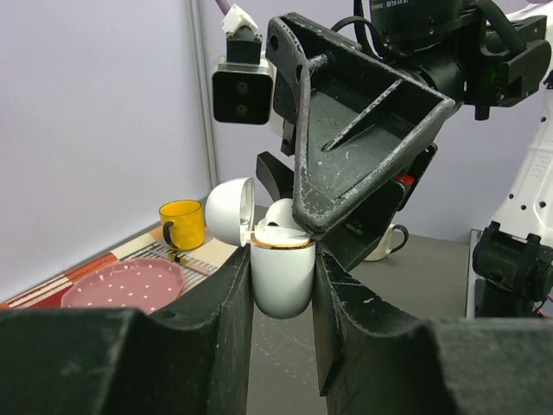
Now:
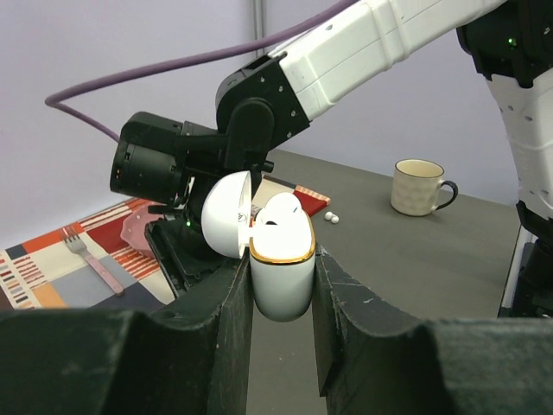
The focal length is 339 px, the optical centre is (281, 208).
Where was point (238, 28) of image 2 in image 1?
[182, 85]
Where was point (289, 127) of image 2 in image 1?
moved
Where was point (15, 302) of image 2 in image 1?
out of view
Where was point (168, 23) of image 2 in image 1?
[109, 84]
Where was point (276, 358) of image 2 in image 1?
out of view
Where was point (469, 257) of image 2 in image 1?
[427, 299]
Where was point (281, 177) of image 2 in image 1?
hidden
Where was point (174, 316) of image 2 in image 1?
on the gripper
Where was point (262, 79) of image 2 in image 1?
moved
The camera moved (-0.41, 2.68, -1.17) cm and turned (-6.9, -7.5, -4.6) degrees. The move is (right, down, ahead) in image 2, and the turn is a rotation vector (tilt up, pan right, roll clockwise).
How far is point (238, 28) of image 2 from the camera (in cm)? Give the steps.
Match in image 1: (182, 85)
Lens distortion: small
Corrected for the turn = (182, 85) rotated by (6.9, 7.5, 4.6) degrees = (237, 35)
Disparity in y = 35 - 28 = 7 px, too small to triangulate
Depth by eye ≈ 89.7 cm
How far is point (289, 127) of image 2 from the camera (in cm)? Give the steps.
Match in image 1: it moved, so can't triangulate
Depth by eye ≈ 26.2 cm
